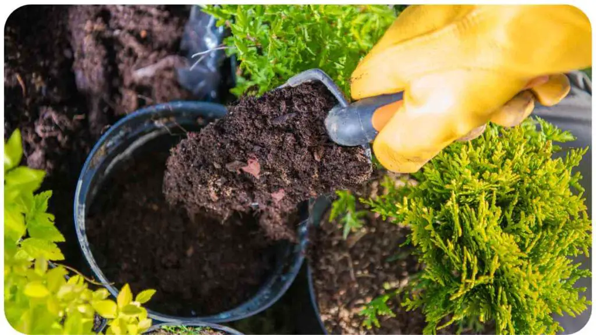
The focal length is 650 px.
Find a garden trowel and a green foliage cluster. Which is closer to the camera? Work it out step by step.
Garden trowel: pixel (352, 114), depth ≈ 46.9 cm
Green foliage cluster: pixel (497, 231), depth ≈ 54.0 cm
Comparison: 46.9 < 54.0
Closer to the camera: garden trowel
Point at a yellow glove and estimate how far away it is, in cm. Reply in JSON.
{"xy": [468, 73], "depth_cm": 40.5}
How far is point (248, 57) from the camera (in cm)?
56.2
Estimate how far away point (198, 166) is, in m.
0.569
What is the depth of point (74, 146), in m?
0.681
